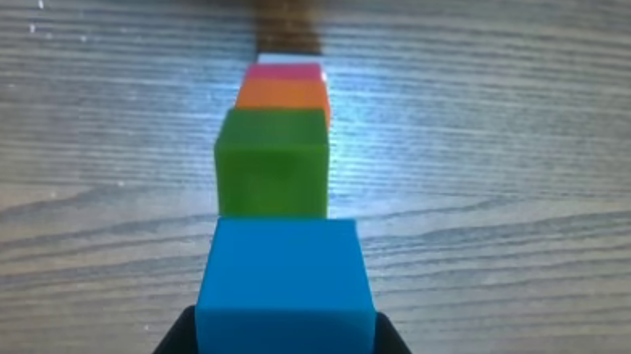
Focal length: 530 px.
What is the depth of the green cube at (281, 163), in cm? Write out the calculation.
Real span ≈ 2.4 cm
Edge pixels: (216, 163), (327, 163)
Span in the image = 327 - 216 = 111 px
Distance = focal length × real span / span in the image = 530 × 2.4 / 111 = 11.5 cm
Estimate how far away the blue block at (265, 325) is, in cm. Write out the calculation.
Real span ≈ 2.7 cm
Edge pixels: (197, 325), (374, 325)
Span in the image = 374 - 197 = 177 px
Distance = focal length × real span / span in the image = 530 × 2.7 / 177 = 8.1 cm
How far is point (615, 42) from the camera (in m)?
0.205
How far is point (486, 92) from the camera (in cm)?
21.5
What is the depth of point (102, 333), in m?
0.273
